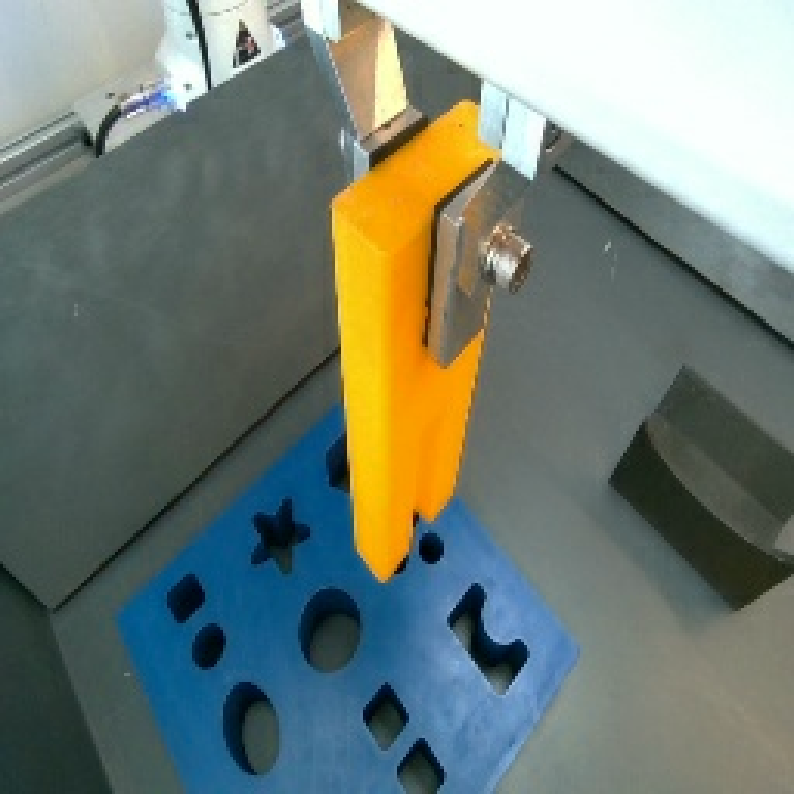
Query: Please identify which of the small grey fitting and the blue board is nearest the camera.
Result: the small grey fitting
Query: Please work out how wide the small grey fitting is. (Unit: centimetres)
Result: 1.2cm
